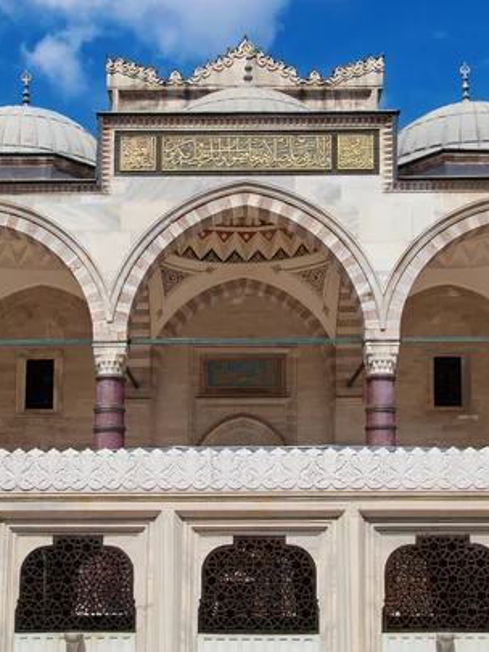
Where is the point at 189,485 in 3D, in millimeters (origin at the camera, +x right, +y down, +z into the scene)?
(-251, 719, 4394)

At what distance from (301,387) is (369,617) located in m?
9.95

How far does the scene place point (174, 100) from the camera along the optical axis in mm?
15121

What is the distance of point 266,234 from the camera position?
45.3 ft

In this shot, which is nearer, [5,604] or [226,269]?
[5,604]

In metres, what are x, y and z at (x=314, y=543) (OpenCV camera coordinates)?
(0.32, 0.99, 4.42)

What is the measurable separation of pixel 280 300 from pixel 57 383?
11.4ft

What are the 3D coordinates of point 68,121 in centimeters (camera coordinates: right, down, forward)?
(-277, -321, 1564)

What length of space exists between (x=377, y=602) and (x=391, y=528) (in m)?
0.34

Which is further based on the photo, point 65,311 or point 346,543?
point 65,311

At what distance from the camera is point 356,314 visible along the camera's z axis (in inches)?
546

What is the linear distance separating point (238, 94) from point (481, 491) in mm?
10075

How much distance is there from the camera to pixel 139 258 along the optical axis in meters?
10.9

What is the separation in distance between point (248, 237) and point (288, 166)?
2815mm

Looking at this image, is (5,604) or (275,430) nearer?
(5,604)

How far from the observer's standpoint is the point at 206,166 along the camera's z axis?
1120 centimetres

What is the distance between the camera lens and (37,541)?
4.44 metres

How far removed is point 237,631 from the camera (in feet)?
14.4

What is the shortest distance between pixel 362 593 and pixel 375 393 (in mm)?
6518

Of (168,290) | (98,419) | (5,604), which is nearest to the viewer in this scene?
(5,604)

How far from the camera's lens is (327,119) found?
11252mm

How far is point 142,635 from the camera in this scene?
4.34 metres

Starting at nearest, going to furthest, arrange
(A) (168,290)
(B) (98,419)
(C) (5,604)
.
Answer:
1. (C) (5,604)
2. (B) (98,419)
3. (A) (168,290)
